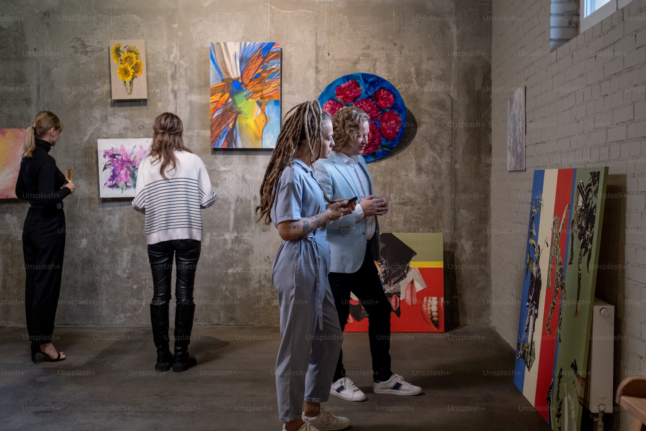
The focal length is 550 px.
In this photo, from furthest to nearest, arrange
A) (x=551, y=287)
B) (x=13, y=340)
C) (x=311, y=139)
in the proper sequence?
(x=13, y=340) → (x=551, y=287) → (x=311, y=139)

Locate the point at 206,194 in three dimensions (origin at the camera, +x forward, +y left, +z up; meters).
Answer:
(3.80, 0.80, 0.14)

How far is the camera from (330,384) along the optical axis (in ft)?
8.50

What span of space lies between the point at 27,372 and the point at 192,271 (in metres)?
1.31

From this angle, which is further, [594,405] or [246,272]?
[246,272]

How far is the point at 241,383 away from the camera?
11.5 ft

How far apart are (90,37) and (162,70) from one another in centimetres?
71

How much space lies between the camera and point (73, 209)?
16.4 feet

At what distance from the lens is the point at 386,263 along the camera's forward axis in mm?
4749

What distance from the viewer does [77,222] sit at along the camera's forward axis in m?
5.00

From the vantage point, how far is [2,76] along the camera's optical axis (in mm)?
4932

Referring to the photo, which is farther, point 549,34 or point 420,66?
point 420,66

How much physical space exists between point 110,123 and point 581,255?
400 centimetres

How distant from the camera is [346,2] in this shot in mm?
4821

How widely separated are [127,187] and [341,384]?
9.16 feet

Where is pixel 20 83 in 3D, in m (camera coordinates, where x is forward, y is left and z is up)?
(4.93, 2.69, 1.18)

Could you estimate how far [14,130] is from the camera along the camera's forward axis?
16.1ft

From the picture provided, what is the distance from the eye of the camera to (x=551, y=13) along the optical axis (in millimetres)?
3512

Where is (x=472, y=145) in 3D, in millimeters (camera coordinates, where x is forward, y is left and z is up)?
(4856, -1313, 613)

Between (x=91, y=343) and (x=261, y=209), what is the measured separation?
2694 millimetres

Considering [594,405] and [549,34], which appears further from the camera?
[549,34]

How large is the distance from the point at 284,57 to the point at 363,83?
73cm

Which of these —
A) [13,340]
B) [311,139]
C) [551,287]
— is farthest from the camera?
[13,340]
